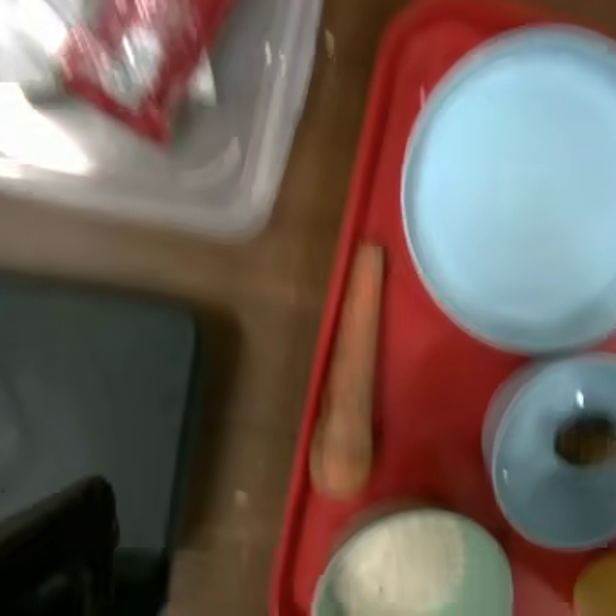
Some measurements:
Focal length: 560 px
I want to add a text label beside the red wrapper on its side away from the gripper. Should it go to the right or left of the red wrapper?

left

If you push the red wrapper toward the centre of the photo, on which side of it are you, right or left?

left

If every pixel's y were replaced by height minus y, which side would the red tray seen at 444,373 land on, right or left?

right

